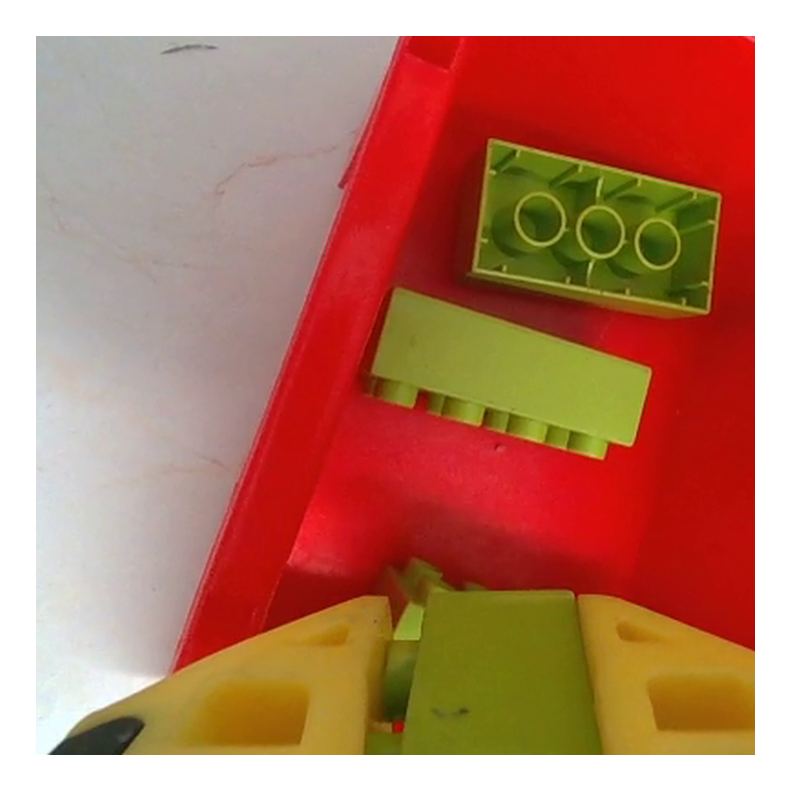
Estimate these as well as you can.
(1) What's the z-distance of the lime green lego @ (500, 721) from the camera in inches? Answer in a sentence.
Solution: The camera depth at the lime green lego @ (500, 721) is 2.7 inches.
